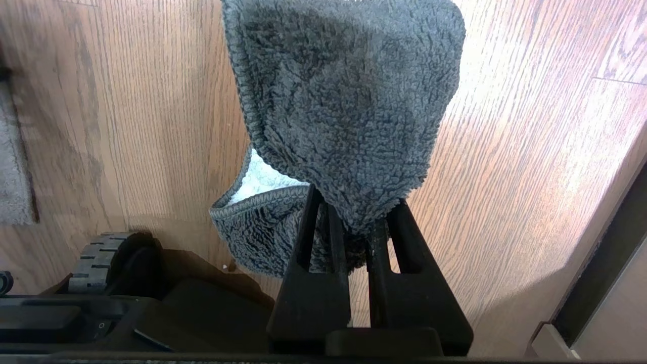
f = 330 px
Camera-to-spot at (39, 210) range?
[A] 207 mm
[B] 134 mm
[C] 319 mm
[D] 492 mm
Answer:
D
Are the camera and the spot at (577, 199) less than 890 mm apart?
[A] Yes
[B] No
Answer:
A
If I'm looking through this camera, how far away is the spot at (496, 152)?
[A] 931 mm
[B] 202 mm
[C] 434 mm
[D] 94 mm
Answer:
C
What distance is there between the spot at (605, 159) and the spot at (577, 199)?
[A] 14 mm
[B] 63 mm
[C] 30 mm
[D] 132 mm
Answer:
B
